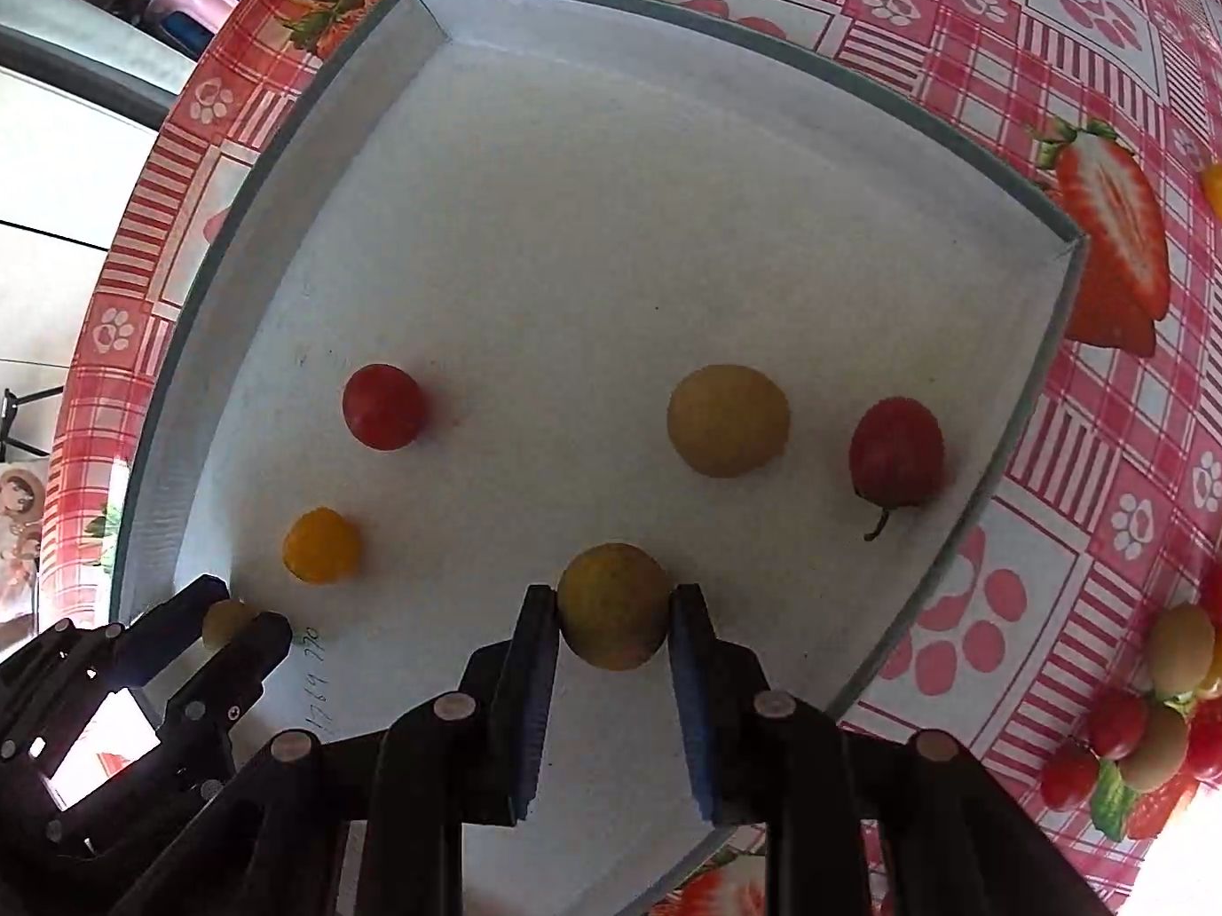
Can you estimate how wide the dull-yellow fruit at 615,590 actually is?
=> I'd put it at 0.023m.
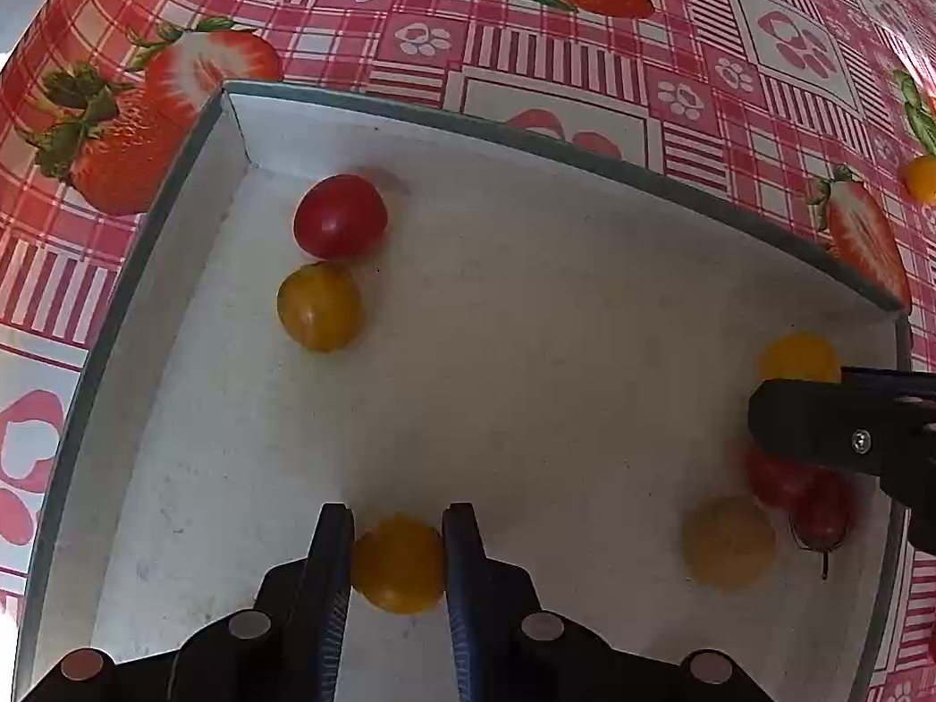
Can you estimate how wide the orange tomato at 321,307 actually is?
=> I'd put it at 0.019m.
